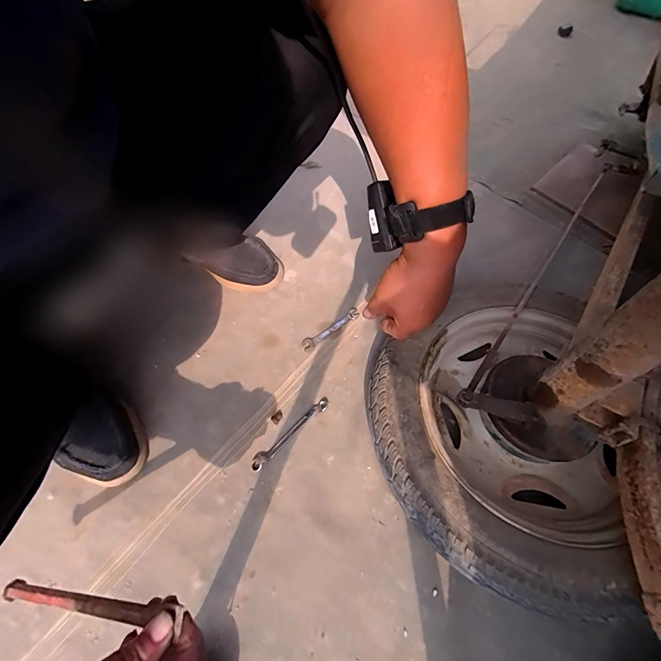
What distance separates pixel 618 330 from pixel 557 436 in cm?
19.2

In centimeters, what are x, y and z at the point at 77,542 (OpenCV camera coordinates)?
(-32.5, 27.3, 42.8)

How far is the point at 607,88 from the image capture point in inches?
37.16

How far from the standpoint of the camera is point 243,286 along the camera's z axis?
0.612 m

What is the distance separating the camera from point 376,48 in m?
0.220

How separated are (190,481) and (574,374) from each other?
19.67 inches

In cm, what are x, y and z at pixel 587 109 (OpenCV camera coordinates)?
(68.6, -59.2, 88.9)

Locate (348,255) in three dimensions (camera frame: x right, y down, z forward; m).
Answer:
(0.035, -0.145, 0.644)

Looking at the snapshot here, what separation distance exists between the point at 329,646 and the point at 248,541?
0.153 meters

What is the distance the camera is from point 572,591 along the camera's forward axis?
336 millimetres

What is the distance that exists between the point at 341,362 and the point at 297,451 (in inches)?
6.25

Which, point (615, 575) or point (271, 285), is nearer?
point (615, 575)

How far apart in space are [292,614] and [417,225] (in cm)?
47.4

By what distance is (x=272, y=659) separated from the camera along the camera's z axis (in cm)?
39.0

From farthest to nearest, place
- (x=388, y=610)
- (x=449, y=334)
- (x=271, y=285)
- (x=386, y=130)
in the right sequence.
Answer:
1. (x=271, y=285)
2. (x=449, y=334)
3. (x=388, y=610)
4. (x=386, y=130)

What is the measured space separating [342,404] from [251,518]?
20.1 cm

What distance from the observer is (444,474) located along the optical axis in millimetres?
399

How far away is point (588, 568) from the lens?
13.62 inches

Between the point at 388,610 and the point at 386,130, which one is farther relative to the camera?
the point at 388,610

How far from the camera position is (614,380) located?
0.321 meters

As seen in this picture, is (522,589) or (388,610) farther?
(388,610)

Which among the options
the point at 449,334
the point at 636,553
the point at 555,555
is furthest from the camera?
the point at 449,334

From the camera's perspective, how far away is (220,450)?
0.488 m
